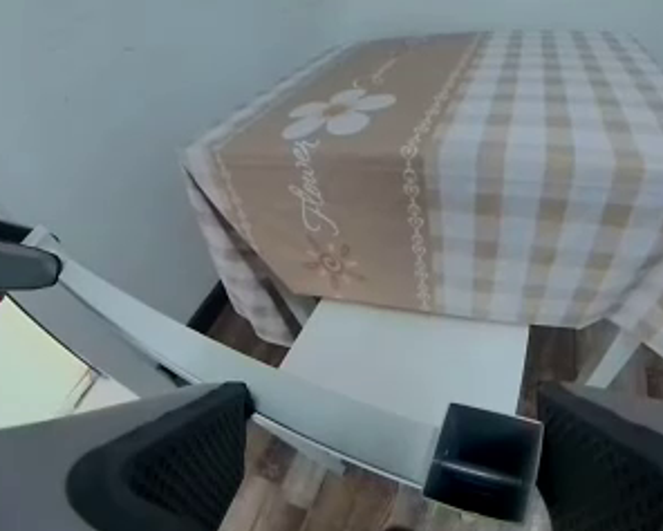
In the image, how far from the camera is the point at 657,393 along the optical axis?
2.041ft

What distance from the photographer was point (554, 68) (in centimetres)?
40.9

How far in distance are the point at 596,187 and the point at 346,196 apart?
0.968 feet

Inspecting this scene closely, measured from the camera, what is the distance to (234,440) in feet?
0.346

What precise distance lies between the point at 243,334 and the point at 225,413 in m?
1.154

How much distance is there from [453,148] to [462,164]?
0.020 m

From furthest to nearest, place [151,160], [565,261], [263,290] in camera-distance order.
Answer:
[151,160] > [263,290] > [565,261]

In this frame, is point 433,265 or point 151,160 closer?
point 433,265

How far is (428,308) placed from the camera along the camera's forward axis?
1.723ft

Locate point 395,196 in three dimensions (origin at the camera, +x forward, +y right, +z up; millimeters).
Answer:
(396, 75, 83)

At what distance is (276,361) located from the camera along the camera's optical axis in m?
1.094

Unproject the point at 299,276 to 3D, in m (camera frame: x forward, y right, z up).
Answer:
(0.620, -0.058, -0.020)

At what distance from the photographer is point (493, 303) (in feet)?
1.496

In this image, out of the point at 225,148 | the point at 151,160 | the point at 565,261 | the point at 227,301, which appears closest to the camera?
the point at 565,261

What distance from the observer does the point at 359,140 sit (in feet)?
1.299

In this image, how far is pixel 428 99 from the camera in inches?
16.82

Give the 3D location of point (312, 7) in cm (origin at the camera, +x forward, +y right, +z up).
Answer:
(78.7, -7.9, 69.6)

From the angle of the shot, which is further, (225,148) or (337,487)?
(337,487)

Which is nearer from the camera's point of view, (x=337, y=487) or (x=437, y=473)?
(x=437, y=473)

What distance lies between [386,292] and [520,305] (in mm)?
208

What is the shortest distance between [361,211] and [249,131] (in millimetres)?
231

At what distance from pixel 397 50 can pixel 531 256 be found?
21.54 inches

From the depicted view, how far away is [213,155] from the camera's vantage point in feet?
1.673
